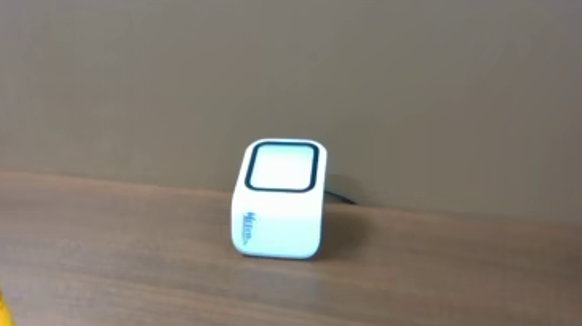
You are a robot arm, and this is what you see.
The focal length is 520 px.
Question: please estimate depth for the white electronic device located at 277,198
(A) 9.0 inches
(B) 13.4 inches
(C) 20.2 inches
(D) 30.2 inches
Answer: C

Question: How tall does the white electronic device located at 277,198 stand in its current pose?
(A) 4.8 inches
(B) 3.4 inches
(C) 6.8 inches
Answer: B

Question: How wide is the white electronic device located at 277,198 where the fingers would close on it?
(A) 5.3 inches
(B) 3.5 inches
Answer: B

